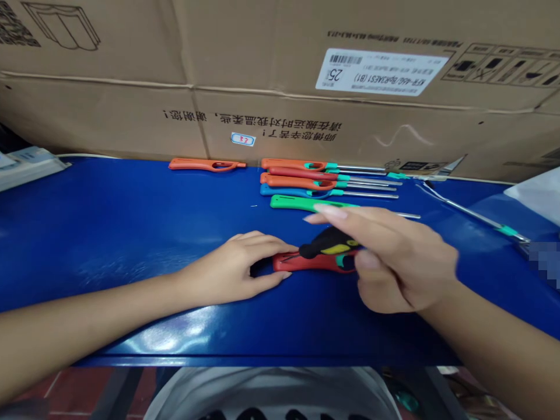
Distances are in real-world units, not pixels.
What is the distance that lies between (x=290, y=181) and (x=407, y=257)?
257mm

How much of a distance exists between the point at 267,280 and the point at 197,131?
33.5 centimetres

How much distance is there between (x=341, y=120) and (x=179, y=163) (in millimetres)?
306

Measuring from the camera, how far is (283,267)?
24.3 cm

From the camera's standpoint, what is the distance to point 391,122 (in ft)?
1.053

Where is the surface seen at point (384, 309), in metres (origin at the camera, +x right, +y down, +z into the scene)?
(0.069, 0.088, 0.134)

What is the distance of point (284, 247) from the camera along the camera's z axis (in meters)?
0.226

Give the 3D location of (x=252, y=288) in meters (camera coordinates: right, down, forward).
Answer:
(-0.030, 0.113, 0.201)

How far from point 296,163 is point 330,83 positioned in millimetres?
158

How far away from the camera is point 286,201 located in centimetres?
32.7

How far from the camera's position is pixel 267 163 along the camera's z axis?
36.2 cm

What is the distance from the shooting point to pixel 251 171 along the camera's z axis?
1.270 ft

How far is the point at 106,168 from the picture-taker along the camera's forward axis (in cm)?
34.5

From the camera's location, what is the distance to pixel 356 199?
38.0 cm

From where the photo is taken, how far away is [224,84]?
25.1cm

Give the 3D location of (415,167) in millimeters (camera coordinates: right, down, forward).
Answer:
(291, -124, 440)
